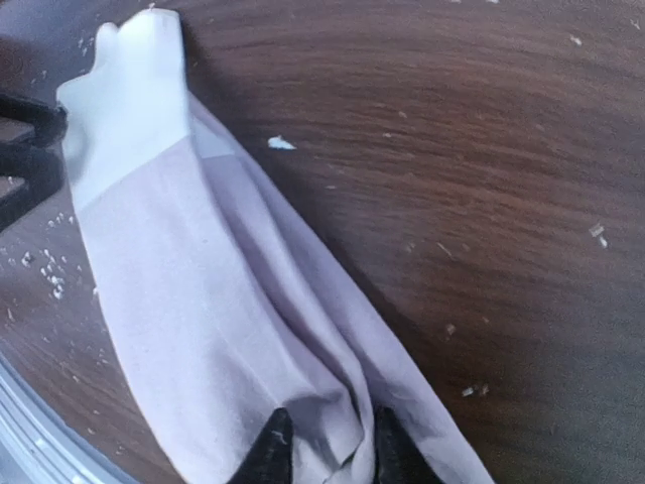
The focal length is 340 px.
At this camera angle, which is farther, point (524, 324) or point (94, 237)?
point (94, 237)

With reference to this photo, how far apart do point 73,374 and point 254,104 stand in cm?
17.8

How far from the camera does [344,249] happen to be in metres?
0.10

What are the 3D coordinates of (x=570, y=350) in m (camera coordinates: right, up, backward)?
(0.071, -0.032, -0.078)

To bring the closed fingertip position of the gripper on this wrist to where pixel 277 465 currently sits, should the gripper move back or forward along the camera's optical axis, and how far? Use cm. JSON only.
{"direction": "back", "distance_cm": 2.4}

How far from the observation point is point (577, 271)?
0.08 metres

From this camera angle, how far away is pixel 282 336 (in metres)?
0.08

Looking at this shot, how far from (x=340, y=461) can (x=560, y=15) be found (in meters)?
0.15

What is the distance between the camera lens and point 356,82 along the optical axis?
0.10 metres

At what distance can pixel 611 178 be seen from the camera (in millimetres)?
73

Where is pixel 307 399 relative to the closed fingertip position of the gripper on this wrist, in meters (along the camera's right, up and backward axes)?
(-0.007, 0.013, 0.010)

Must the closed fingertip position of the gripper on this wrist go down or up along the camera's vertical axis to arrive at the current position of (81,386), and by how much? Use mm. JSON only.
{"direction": "down", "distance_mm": 29}

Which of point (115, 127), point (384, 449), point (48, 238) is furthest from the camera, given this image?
point (48, 238)

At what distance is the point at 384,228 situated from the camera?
0.09 m

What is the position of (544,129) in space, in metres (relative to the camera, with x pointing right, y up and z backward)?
(0.061, 0.031, -0.079)

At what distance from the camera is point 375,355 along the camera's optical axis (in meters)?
0.09

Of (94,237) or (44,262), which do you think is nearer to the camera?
(94,237)

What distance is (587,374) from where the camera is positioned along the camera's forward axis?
76mm

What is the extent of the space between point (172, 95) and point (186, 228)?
0.148ft

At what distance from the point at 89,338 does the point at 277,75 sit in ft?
0.50

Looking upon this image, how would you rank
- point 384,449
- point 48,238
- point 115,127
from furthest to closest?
point 48,238, point 115,127, point 384,449

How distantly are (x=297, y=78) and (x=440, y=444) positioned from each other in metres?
0.12

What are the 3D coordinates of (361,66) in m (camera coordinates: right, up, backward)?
(0.010, 0.052, -0.094)

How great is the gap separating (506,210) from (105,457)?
0.24m

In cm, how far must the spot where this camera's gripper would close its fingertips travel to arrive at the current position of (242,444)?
2.7

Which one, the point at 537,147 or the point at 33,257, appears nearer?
the point at 537,147

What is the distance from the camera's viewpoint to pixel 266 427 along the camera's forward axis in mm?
79
